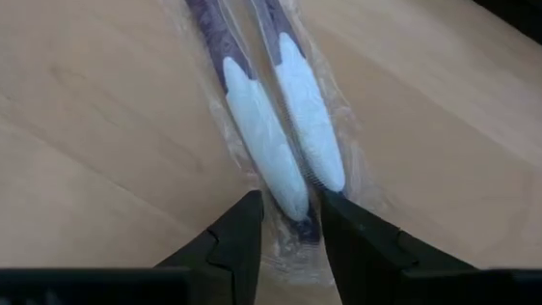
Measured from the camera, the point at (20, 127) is 9.4cm away.
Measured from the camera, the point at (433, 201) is 12.1cm away.
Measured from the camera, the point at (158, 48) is 10.9cm away.
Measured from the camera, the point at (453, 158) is 12.7cm away.
